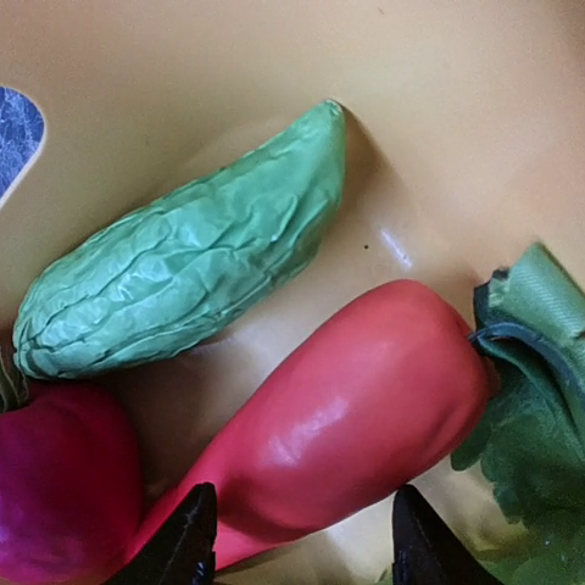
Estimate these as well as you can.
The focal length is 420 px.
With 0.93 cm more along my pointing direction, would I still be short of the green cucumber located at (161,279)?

yes

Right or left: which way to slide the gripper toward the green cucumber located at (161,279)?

left

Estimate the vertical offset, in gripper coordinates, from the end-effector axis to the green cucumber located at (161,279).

up: 5.0 cm

